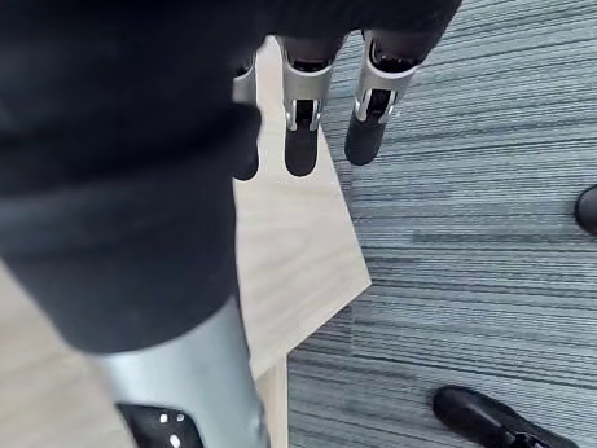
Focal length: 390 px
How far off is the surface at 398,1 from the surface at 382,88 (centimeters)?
approximately 6.3 cm

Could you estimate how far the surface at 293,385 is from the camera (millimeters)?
approximately 676 mm

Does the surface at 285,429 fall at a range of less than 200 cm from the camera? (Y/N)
Y

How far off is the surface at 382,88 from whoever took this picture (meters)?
approximately 0.133 m

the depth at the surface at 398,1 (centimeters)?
approximately 7.1 cm

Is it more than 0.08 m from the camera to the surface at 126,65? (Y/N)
N

